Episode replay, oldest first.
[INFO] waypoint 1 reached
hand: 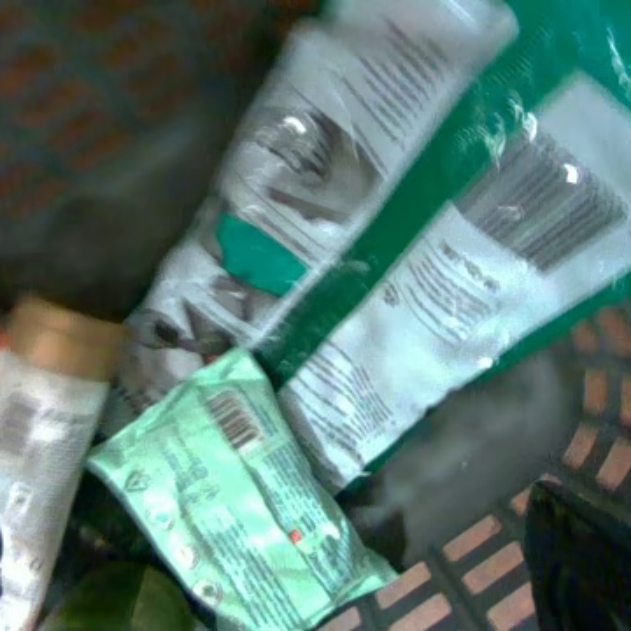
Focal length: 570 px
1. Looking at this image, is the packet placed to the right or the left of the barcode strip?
left
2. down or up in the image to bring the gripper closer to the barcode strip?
up
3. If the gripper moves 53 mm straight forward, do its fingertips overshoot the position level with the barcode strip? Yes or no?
no
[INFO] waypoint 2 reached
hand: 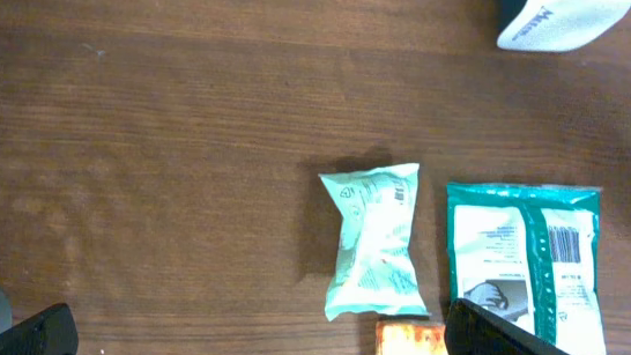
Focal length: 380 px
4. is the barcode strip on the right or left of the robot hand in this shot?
right
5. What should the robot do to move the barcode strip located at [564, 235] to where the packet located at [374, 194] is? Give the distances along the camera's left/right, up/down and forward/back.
left by 176 mm, then up by 36 mm, then back by 29 mm
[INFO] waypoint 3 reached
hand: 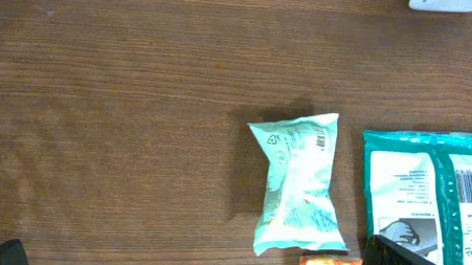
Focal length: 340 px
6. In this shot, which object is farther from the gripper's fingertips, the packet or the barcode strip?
the barcode strip
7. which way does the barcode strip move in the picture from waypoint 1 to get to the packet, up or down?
down
